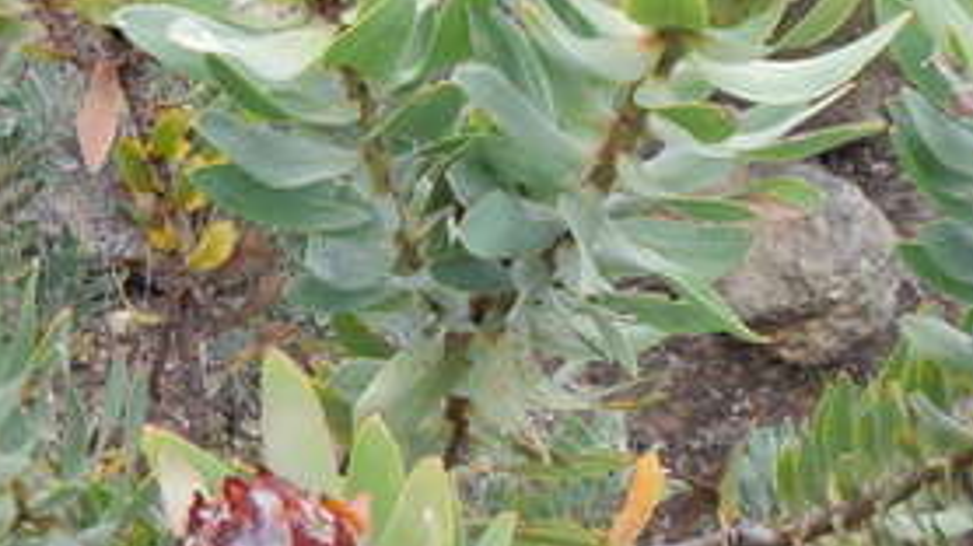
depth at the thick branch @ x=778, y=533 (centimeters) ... 70.2
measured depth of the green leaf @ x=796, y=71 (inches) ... 19.6
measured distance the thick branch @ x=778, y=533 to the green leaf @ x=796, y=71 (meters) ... 0.250
